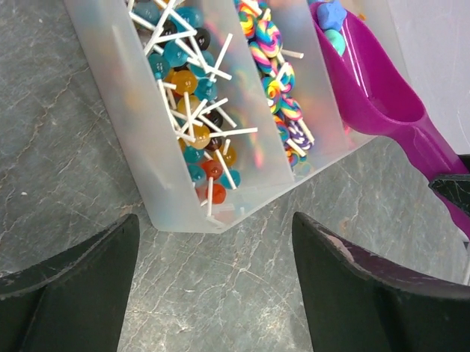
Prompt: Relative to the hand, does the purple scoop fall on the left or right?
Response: Right.

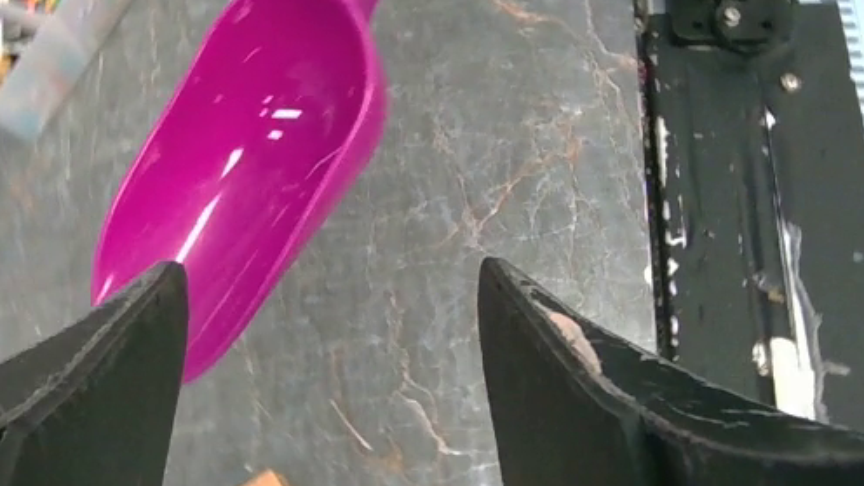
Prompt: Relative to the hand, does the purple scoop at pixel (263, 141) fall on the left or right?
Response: Left.

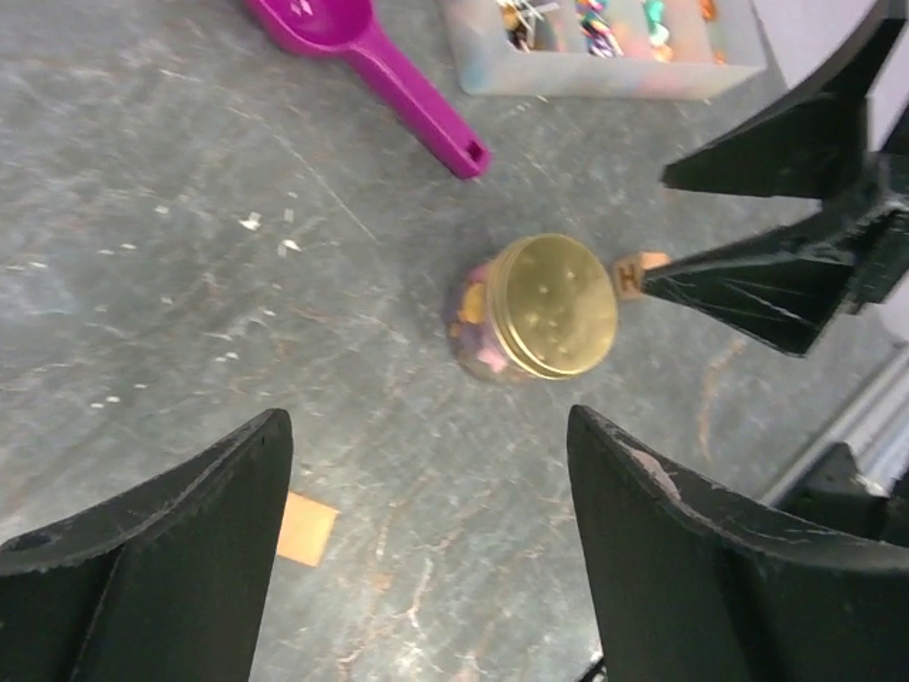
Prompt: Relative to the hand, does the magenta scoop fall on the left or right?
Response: Left.

